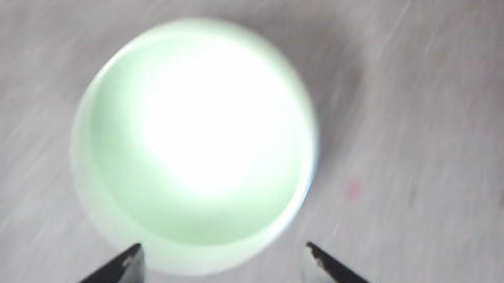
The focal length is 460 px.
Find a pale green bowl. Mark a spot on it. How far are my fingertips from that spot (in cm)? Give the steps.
Where the fingertips would meet: pixel (224, 254), depth ≈ 13.4 cm
Pale green bowl: pixel (194, 140), depth ≈ 32.1 cm
Forward = object depth - fingertip depth = 32.1 - 13.4 = 18.7 cm
Right of the fingertips ≈ -2.1 cm
Down from the fingertips ≈ -4.3 cm
Total distance = sqrt(forward^2 + right^2 + down^2) = sqrt(18.7^2 + (-2.1)^2 + (-4.3)^2) = 19.3 cm
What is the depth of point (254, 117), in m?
0.311
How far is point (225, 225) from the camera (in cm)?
29.4
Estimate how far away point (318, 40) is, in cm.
31.9
